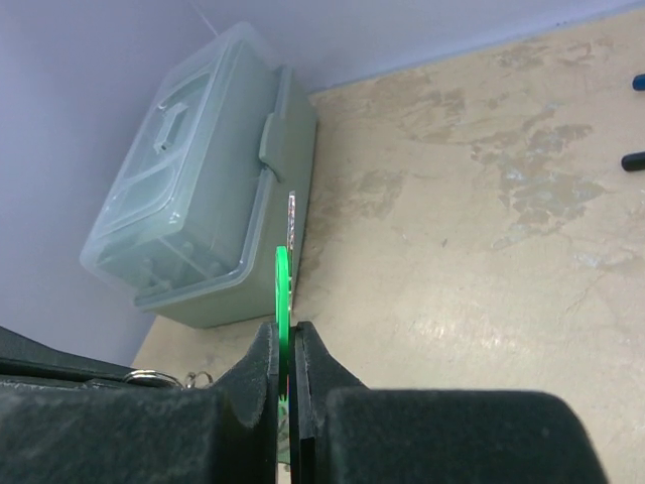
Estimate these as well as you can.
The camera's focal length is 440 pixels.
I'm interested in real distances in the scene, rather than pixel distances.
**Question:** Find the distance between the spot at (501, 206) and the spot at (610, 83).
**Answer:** About 187 mm apart.

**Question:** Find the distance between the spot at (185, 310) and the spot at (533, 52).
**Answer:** About 578 mm apart.

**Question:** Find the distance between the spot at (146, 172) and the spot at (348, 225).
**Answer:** About 274 mm apart.

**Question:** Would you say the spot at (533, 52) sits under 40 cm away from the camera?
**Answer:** no

